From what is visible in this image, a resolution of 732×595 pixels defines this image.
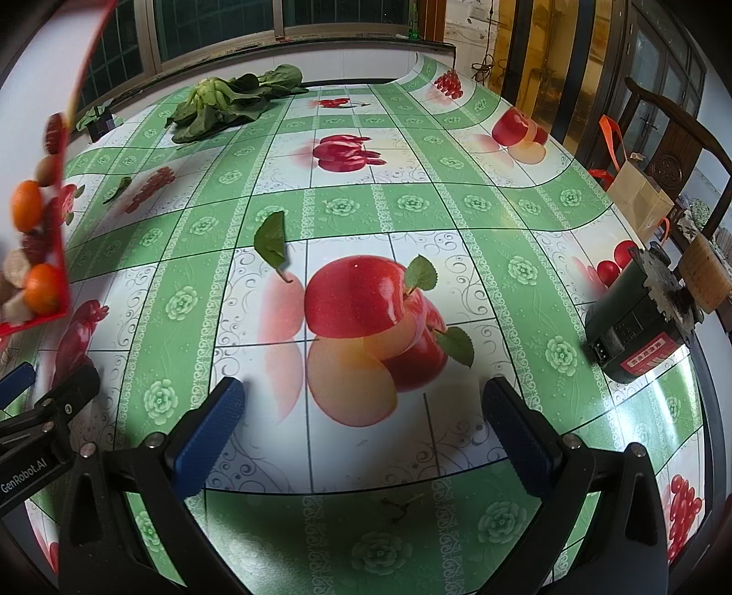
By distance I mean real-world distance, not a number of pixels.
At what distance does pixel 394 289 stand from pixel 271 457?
98 mm

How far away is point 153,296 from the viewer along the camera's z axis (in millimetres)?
139

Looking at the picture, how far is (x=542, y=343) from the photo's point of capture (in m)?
0.123

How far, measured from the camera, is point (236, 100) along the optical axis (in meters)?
0.302

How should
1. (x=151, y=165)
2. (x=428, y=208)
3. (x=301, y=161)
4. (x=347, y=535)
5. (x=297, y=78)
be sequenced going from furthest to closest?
1. (x=297, y=78)
2. (x=151, y=165)
3. (x=301, y=161)
4. (x=428, y=208)
5. (x=347, y=535)

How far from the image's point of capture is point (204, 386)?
110 millimetres

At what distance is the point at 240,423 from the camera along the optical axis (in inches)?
4.02

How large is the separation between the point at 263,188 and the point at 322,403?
171 mm

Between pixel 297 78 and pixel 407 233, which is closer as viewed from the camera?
pixel 407 233

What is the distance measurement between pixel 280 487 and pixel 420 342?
87 mm

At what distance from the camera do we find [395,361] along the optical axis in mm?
121

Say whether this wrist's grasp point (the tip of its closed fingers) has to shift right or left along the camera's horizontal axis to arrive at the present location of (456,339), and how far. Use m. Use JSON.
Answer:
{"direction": "right", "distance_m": 0.043}

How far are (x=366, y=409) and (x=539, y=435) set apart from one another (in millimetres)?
67

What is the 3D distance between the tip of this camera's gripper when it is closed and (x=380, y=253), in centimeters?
7.0

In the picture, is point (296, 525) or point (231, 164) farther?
point (231, 164)

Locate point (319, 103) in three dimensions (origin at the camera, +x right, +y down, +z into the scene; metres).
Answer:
(-0.067, -0.306, 0.352)

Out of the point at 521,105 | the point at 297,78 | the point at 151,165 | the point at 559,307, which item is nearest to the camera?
the point at 559,307

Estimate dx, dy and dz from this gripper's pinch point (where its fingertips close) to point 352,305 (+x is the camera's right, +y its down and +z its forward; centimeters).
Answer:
(-0.6, -3.5, 0.8)

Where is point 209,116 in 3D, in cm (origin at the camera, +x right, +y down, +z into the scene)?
(-20.5, -24.7, 27.5)

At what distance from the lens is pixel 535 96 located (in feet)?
2.545

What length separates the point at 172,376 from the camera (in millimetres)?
111

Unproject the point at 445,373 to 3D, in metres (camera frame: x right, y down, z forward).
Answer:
(0.036, 0.031, 0.117)

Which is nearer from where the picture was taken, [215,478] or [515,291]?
[215,478]

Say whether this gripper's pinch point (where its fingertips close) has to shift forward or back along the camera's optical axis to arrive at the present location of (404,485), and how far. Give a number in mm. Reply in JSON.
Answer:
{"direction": "back", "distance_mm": 39}

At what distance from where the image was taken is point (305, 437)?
0.101 metres

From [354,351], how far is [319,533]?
0.080m

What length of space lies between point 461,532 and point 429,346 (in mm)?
84
